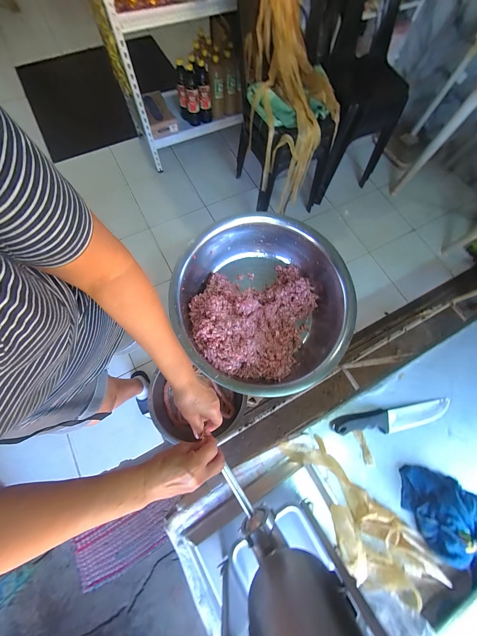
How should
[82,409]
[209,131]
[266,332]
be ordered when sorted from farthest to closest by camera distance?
[209,131], [266,332], [82,409]

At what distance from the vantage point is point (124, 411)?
3.718 feet

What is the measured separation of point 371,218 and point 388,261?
1.107 feet

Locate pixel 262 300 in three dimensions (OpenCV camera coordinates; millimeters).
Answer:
(92, -68, 865)

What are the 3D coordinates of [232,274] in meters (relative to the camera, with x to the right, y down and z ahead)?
(-0.026, -0.177, 0.916)

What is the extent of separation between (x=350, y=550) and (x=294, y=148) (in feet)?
4.461

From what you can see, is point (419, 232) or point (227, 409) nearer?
point (227, 409)

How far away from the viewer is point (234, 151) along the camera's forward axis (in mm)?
1605

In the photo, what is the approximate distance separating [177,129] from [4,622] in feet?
8.066

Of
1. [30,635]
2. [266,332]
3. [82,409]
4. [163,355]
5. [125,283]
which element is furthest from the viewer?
[30,635]

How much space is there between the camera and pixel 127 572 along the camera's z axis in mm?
1029

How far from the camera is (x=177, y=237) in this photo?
1513 mm

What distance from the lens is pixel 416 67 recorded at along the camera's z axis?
1.537m

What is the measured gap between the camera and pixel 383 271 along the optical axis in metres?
1.441

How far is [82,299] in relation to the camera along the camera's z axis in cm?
35.5

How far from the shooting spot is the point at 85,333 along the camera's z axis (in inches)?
15.15

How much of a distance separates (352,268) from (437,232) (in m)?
0.642

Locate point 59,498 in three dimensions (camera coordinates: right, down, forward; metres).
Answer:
(-0.235, 0.237, 0.297)

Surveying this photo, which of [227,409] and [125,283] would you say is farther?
[227,409]

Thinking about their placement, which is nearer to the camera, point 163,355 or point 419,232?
point 163,355

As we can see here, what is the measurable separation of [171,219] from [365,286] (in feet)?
4.359

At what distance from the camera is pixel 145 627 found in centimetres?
99.5

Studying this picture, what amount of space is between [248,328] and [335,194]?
1.408 m
